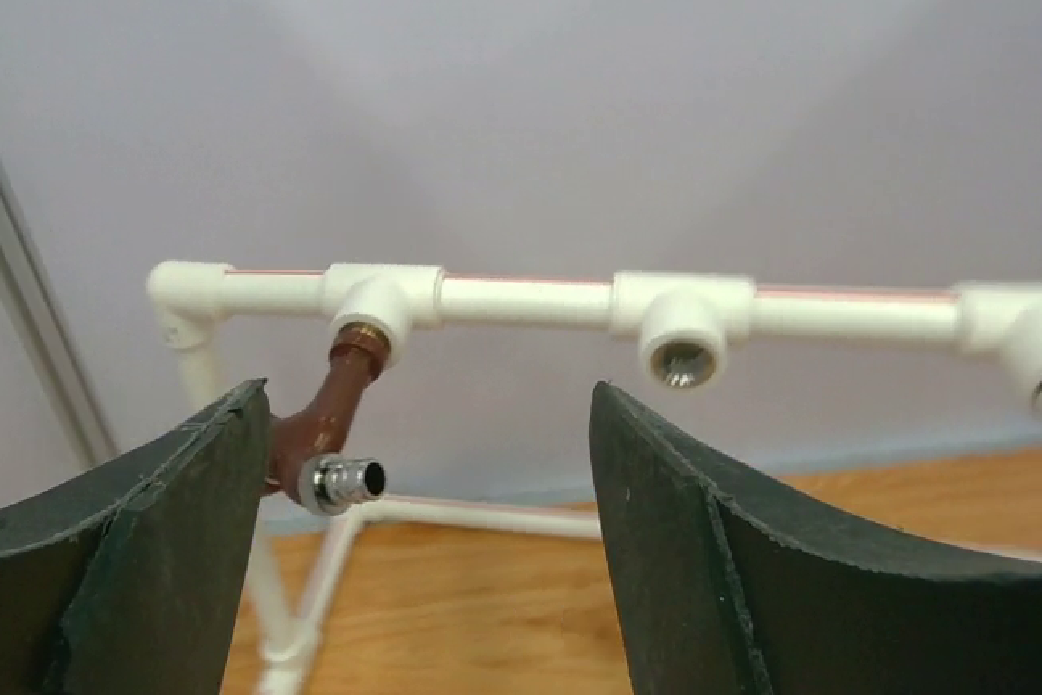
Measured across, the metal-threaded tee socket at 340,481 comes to 2.0cm.
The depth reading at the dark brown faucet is 28.3cm.
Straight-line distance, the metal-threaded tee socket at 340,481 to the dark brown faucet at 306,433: 3.9cm.
